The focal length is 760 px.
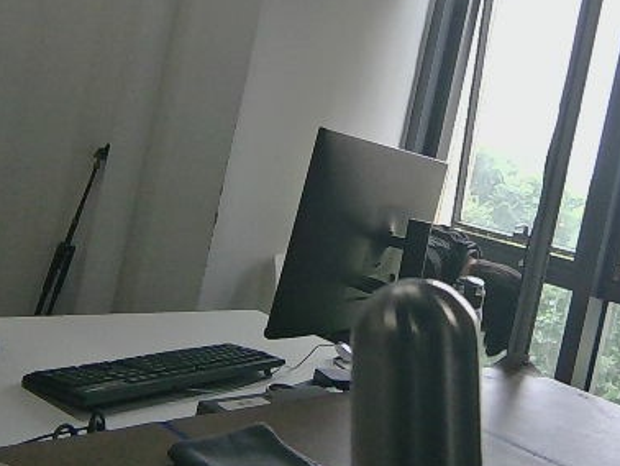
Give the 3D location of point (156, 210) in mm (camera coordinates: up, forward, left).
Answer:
(77, 2636, 519)

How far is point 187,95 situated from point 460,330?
2.530 metres

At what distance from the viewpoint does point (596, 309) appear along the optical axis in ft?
8.961

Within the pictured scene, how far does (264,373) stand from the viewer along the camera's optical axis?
4.557ft

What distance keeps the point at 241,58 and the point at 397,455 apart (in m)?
2.408

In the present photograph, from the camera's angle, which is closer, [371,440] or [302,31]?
[371,440]

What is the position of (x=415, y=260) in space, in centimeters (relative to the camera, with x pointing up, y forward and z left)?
(-4.7, 131.1, -18.2)

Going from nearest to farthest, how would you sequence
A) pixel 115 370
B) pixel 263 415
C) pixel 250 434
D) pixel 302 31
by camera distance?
pixel 250 434
pixel 263 415
pixel 115 370
pixel 302 31

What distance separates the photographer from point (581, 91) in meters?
1.378

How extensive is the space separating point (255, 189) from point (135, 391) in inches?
58.41

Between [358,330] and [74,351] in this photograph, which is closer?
[358,330]

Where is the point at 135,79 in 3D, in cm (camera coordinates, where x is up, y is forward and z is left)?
(52.4, 261.7, 59.4)

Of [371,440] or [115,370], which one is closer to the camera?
[371,440]

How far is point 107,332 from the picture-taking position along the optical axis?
1483 mm

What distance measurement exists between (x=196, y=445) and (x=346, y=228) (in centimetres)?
54.9

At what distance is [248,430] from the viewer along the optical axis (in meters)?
0.808

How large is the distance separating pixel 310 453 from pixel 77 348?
0.647m

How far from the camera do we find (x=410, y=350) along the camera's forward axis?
12.4 cm

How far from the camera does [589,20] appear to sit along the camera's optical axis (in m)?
1.358

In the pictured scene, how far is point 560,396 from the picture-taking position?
1.263 m

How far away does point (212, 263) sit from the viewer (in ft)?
8.263

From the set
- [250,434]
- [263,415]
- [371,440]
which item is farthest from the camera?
[263,415]

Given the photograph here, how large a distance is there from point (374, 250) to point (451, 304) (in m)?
1.208
